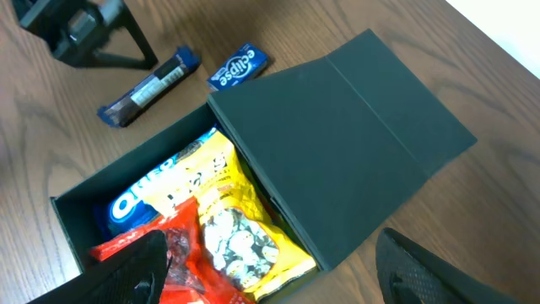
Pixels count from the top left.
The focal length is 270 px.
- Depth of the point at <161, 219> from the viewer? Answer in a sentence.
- From where the picture was taken, the point at <161, 219> is about 0.265 meters away.
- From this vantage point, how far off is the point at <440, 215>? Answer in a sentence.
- The point at <440, 215> appears at a camera distance of 0.310 meters.
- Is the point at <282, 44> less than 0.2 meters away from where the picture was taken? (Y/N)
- N
